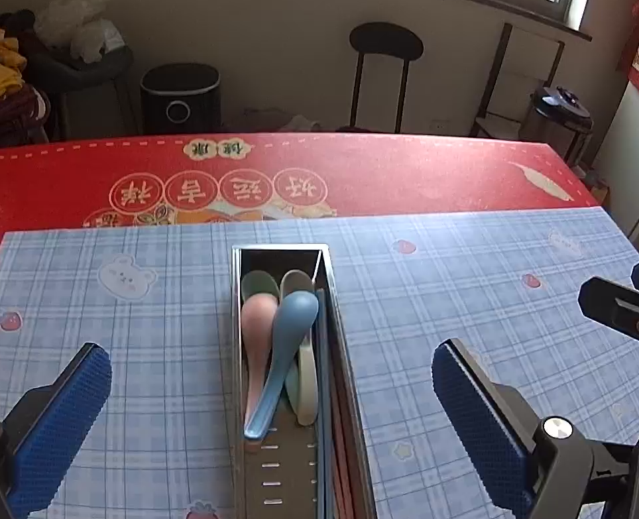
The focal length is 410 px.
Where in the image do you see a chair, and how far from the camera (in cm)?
[387, 42], 116.4 cm

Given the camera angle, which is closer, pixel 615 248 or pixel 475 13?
pixel 615 248

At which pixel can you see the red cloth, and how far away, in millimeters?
(337,172), 582 millimeters

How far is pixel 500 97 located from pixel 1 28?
70.50 inches

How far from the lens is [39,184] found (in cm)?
46.6

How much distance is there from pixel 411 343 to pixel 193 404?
217mm

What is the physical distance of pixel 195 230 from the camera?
458mm

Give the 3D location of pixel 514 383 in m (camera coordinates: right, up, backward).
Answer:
(0.206, -0.131, -0.381)

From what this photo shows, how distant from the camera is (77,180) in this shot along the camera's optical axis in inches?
19.04

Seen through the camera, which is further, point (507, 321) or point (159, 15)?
point (159, 15)

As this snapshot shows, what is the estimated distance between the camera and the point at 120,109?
111.9 cm

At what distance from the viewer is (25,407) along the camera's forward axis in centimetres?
7.1

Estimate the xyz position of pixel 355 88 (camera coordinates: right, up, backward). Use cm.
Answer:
(13.0, 55.8, -126.2)

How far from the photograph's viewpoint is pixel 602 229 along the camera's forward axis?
1.982 feet

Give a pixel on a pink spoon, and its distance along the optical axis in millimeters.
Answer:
(256,330), 354 millimeters

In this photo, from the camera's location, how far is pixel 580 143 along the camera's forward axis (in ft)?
4.096

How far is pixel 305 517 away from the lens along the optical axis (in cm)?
27.1

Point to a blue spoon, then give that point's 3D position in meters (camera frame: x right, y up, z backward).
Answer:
(280, 357), at (-0.031, -0.083, -0.338)

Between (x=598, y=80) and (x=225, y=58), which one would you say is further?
(x=598, y=80)

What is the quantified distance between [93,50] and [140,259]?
2.487ft

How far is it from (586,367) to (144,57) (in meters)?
1.326

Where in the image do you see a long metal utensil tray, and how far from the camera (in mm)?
[358, 450], 280 mm
